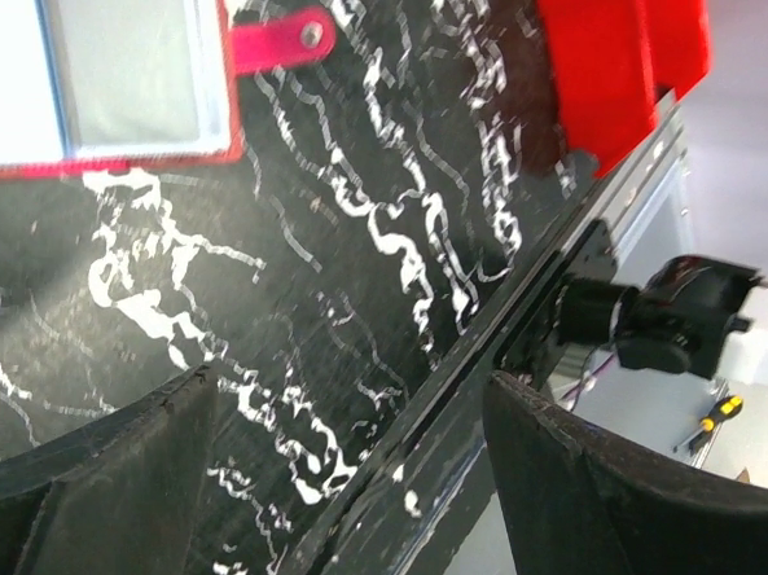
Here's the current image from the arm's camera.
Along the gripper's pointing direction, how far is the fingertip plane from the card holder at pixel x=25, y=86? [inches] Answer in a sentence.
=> Depth-wise, along the approach, the card holder at pixel x=25, y=86 lies in front of the fingers by 4.8 inches.
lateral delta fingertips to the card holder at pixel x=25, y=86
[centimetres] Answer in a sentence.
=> The horizontal offset in the image from the tool tip to the card holder at pixel x=25, y=86 is 12.6 centimetres to the left.
